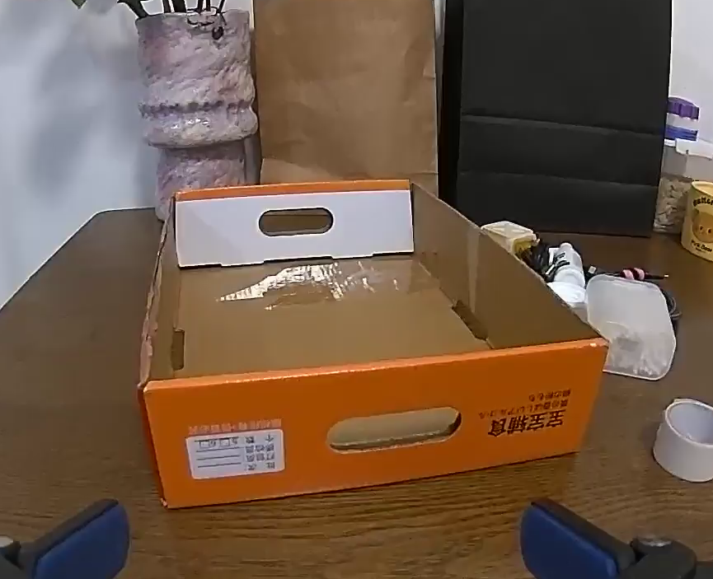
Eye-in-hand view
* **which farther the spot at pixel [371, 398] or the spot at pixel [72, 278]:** spot at pixel [72, 278]
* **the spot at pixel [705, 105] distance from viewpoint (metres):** 0.766
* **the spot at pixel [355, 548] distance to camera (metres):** 0.259
